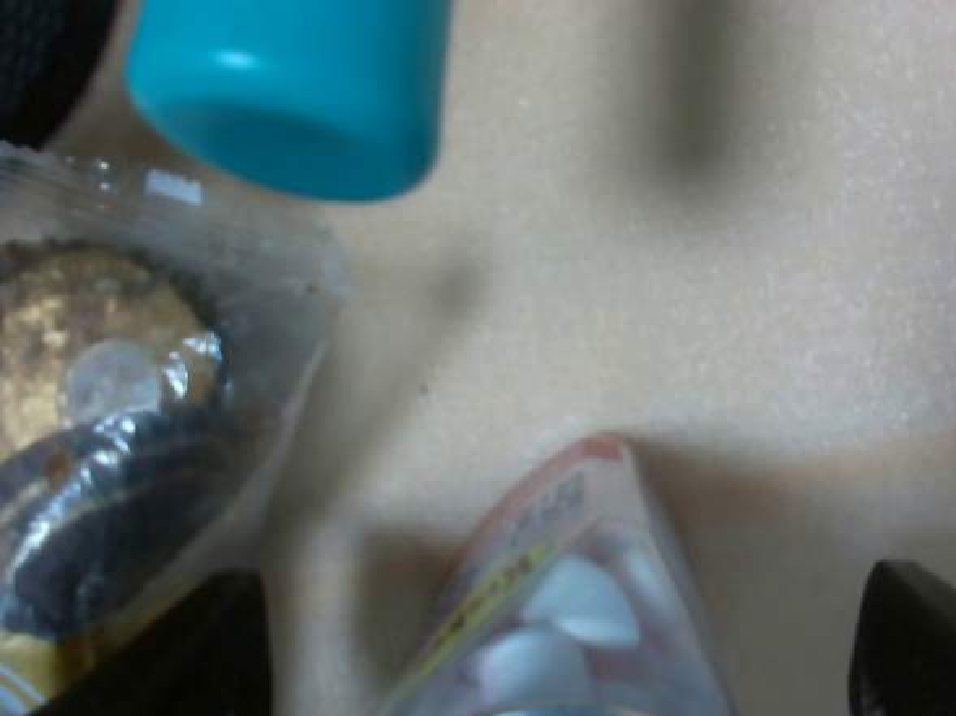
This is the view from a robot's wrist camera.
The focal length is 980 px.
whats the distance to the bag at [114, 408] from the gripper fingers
roughly 5.9 centimeters
